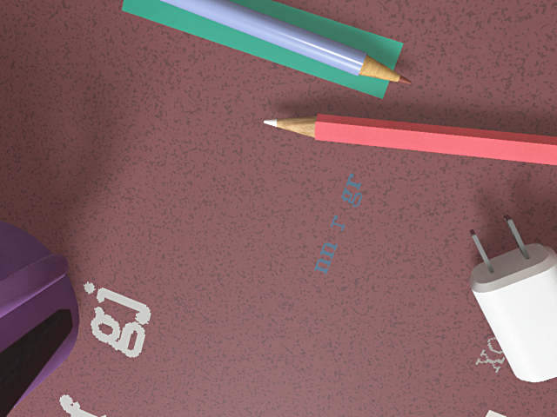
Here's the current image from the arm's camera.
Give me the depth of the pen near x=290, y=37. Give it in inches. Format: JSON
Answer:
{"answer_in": 7.0}
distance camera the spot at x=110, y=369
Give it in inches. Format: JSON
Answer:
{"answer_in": 9.7}
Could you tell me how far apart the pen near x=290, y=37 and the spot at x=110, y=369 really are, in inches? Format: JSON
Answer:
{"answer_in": 6.9}
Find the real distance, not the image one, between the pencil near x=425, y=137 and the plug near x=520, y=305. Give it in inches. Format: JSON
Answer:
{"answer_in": 2.6}
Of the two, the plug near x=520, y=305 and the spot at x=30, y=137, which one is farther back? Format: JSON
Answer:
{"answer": "spot at x=30, y=137"}
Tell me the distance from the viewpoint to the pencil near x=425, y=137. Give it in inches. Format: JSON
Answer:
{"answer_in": 7.0}
